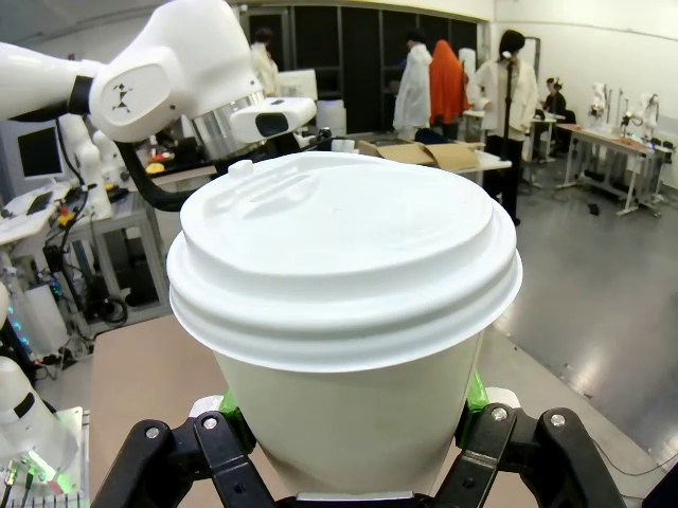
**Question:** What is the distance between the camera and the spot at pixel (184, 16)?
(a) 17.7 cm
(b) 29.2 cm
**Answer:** (b)

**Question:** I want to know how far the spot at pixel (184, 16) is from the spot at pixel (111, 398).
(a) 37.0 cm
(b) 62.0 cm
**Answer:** (b)

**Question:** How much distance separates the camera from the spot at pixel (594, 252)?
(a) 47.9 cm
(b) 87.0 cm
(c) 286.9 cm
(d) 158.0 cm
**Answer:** (c)

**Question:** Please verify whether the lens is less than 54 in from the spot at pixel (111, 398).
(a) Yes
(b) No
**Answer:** (a)

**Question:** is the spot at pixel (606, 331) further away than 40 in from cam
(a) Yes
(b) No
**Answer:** (a)

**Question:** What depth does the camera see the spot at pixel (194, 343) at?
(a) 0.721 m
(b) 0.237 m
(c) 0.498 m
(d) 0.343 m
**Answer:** (a)

